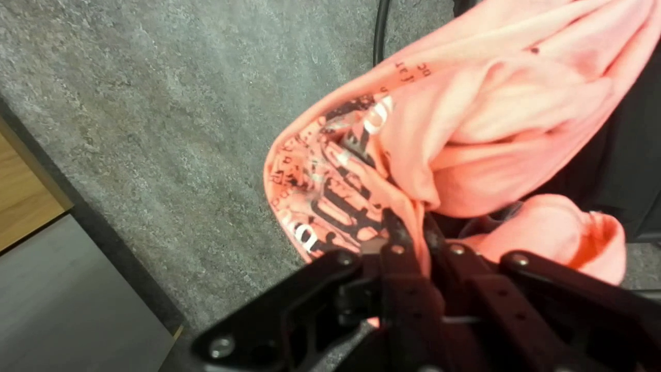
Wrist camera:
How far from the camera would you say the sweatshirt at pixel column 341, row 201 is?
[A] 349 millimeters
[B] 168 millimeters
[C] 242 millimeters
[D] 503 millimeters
B
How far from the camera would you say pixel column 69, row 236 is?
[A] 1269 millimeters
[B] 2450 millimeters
A
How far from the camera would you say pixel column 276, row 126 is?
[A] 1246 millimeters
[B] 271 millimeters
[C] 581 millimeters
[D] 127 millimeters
A
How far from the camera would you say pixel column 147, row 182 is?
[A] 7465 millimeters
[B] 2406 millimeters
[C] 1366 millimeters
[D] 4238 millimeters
C
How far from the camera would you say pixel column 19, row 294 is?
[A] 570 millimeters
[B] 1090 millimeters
B
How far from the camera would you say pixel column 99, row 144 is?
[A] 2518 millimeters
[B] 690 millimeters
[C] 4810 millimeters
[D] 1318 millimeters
D
